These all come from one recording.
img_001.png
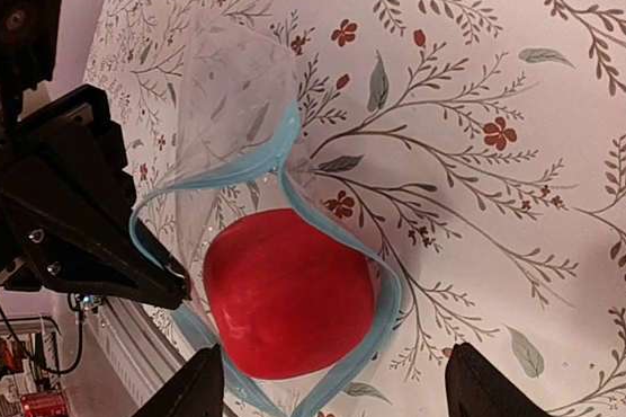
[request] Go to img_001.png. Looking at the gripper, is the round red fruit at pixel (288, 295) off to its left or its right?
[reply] left
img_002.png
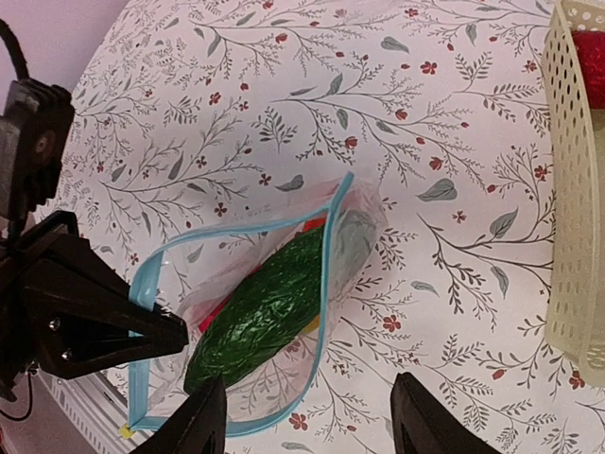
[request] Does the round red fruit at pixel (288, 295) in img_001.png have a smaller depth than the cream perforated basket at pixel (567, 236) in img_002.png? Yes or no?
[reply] Yes.
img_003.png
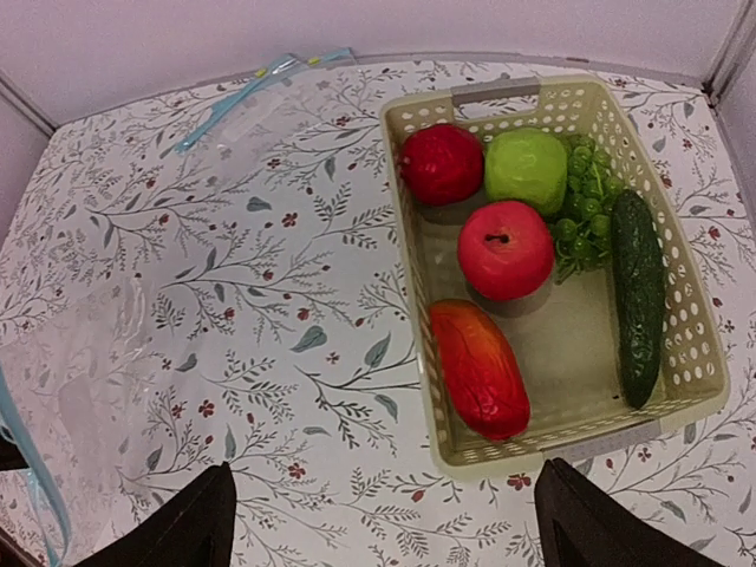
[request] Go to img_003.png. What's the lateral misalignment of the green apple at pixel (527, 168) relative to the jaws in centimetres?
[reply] right 11.3
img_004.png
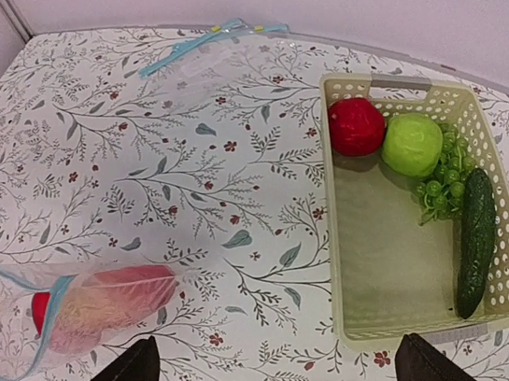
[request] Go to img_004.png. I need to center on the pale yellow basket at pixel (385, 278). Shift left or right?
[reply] right
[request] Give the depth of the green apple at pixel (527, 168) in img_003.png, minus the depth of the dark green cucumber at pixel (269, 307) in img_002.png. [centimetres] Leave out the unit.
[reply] 12.1
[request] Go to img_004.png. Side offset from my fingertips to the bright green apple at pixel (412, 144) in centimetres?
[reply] right 15.3
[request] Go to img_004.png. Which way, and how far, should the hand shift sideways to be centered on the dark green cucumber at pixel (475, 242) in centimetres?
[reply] right 21.5
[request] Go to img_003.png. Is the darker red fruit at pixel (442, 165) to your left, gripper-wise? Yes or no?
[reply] No.
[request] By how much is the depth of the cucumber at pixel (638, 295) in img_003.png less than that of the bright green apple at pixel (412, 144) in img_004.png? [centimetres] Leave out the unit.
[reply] 7.5
